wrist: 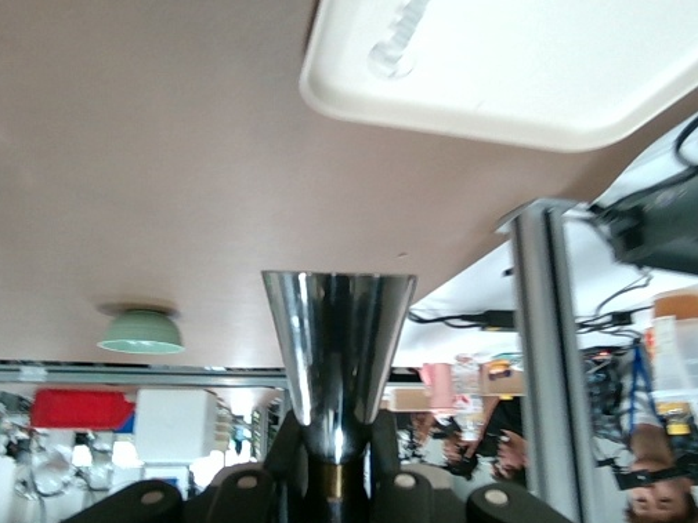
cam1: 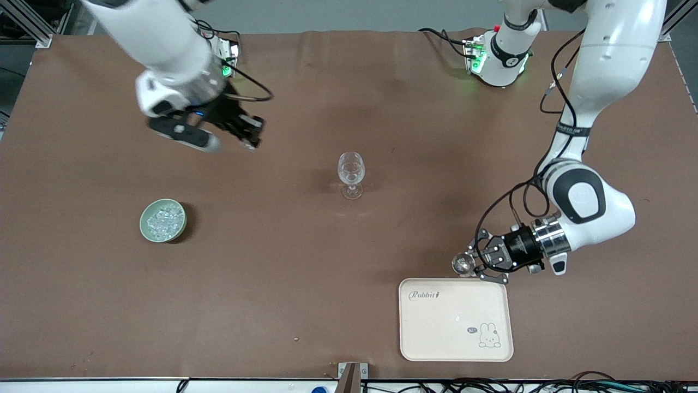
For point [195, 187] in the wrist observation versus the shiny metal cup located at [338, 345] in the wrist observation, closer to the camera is the shiny metal cup located at [338, 345] in the wrist observation.
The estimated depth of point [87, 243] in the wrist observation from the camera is 59.2cm.
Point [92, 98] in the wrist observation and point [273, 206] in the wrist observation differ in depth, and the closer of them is point [92, 98] in the wrist observation.
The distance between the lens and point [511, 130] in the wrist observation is 36.3cm.
